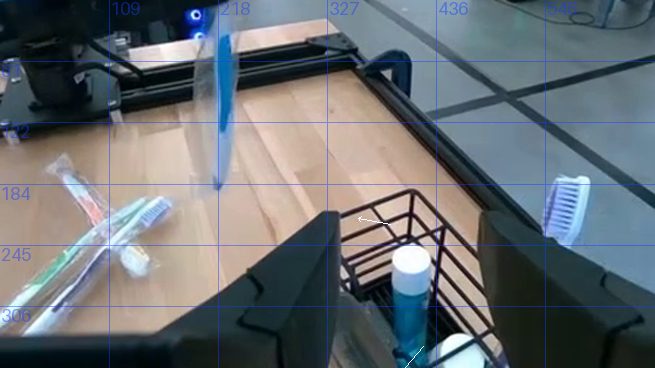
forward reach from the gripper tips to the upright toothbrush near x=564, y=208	106 millimetres
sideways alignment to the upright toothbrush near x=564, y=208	right: 81 millimetres
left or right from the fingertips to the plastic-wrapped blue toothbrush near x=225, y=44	left
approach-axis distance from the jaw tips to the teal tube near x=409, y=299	137 millimetres
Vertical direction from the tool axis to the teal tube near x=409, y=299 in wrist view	down
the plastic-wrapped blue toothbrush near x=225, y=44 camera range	239 millimetres
